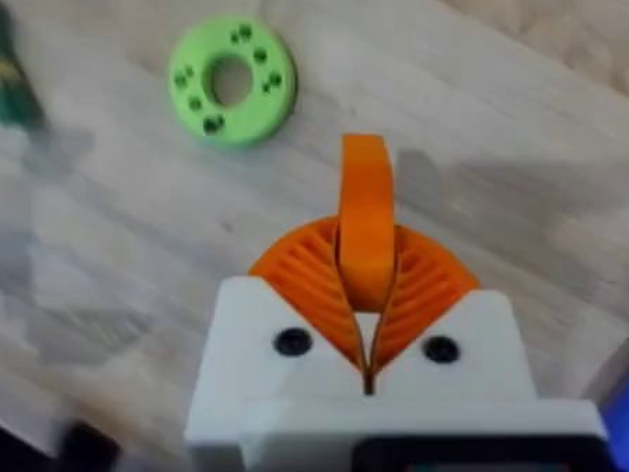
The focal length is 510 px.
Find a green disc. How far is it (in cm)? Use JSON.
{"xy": [231, 37], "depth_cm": 35.9}
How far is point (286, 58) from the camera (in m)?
0.357
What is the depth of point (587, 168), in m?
0.358
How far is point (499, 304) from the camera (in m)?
0.153
